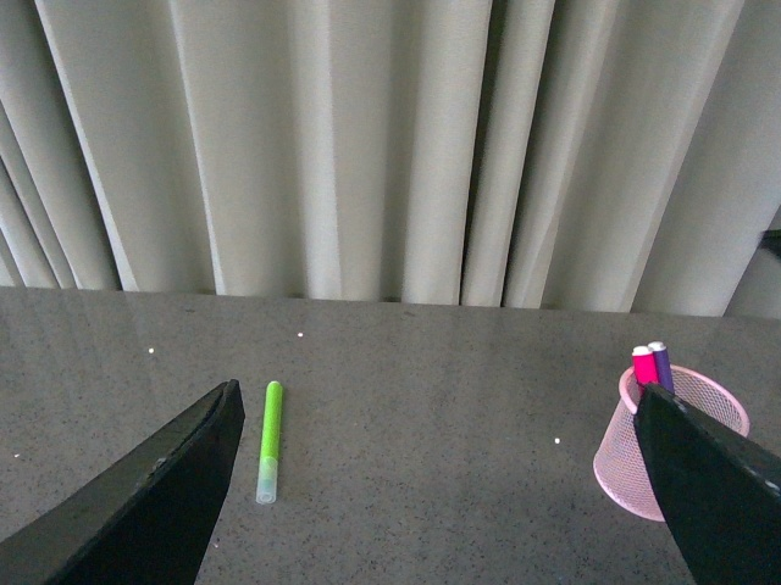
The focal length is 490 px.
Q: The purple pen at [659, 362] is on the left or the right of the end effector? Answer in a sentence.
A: To center on the purple pen at [659, 362], the arm must translate right.
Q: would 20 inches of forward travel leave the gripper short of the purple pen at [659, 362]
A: nope
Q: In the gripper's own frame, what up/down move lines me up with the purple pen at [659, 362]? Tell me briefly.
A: It's 6.2 inches down in the gripper's frame.
